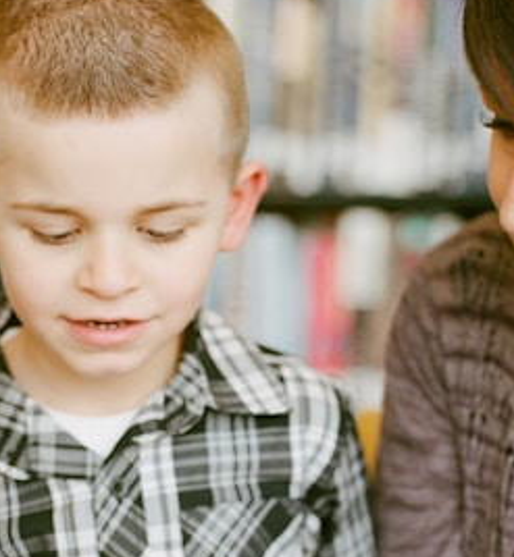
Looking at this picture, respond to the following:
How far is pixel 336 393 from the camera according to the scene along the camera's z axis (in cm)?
127

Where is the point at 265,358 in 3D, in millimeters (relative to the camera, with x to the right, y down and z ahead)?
(7, 66, 1258)

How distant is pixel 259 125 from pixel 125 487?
3.80ft

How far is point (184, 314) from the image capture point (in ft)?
3.66

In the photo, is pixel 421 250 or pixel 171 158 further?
pixel 421 250

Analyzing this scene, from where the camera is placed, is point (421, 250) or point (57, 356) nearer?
point (57, 356)

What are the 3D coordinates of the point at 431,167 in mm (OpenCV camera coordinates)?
(263, -166, 2324)

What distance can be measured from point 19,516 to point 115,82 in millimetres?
330

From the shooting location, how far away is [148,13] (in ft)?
3.73

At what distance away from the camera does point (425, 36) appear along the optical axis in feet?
7.61

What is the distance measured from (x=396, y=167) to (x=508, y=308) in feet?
3.49

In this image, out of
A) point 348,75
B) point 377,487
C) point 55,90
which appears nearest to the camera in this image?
point 55,90

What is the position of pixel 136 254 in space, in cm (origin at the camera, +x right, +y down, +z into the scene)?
(-8, -2, 106)

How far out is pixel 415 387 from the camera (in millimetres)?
1283

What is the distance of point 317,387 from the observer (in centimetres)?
126

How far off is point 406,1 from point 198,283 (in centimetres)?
129

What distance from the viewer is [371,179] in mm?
2303

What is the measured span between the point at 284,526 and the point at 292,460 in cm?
5

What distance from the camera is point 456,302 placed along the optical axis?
4.20 feet

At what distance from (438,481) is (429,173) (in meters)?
1.13

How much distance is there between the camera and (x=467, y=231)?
4.35 ft

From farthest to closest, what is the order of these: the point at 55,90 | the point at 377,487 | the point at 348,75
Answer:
the point at 348,75
the point at 377,487
the point at 55,90

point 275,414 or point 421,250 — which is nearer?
point 275,414
